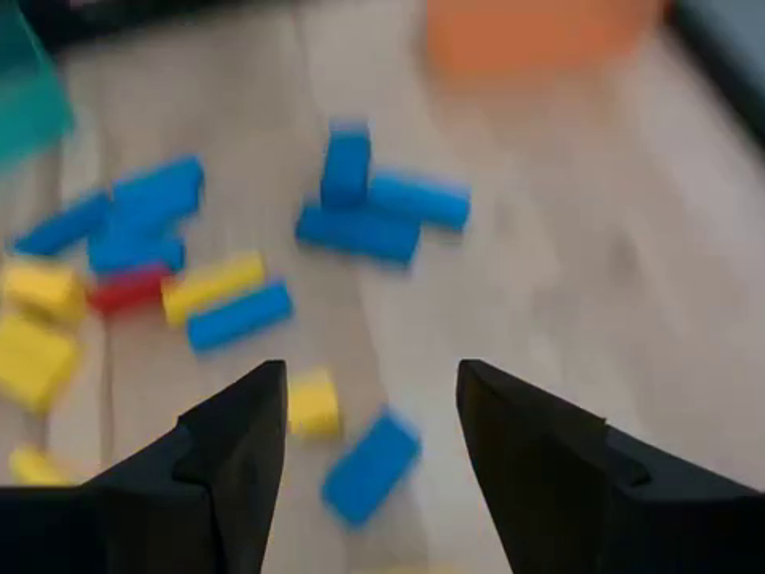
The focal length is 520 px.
Q: Counting sideways only, which of the long blue block near (359, 231) or the yellow block near (231, 278) sits farther from the right side of the frame?
A: the yellow block
Q: With pixel columns counted from the left edge, is the yellow block near (231, 278)'s column minus the centre column negative or positive?
A: negative
